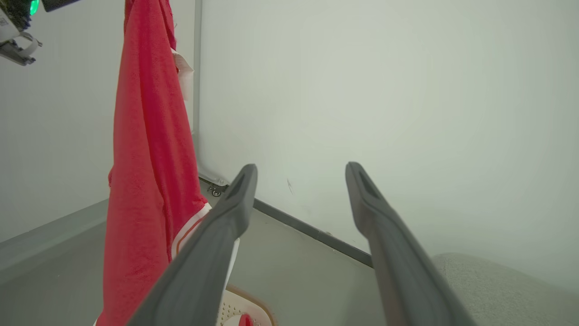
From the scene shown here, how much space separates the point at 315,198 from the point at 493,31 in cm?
66.3

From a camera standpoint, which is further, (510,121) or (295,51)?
(295,51)

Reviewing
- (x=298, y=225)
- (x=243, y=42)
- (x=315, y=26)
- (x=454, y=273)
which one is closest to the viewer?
(x=454, y=273)

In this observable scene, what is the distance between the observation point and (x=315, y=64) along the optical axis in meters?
0.687

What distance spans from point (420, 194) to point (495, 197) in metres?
0.177

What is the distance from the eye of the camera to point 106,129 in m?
0.692

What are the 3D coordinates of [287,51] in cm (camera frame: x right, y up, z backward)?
(-0.3, 35.4, -71.4)

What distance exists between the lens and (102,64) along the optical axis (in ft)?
2.053

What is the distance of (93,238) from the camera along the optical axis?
0.691m

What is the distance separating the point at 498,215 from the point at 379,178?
12.52 inches

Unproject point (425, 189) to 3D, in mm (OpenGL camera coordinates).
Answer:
(403, -79, -651)

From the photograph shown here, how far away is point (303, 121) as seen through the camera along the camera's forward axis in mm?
762

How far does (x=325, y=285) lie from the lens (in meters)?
0.713

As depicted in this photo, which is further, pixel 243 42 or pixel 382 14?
pixel 243 42

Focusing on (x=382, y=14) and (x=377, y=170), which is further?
(x=377, y=170)

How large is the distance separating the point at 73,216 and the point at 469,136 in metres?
1.194

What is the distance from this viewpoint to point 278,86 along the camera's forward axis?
30.13 inches

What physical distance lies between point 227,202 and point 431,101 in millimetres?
656

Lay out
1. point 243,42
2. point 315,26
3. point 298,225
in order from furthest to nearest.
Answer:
point 298,225 → point 243,42 → point 315,26

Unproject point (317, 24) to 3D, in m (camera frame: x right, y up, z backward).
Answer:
(0.085, 0.402, -0.649)

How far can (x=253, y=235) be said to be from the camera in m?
0.842

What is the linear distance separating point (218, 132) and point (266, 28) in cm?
44.5

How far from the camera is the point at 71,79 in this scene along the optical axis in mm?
574
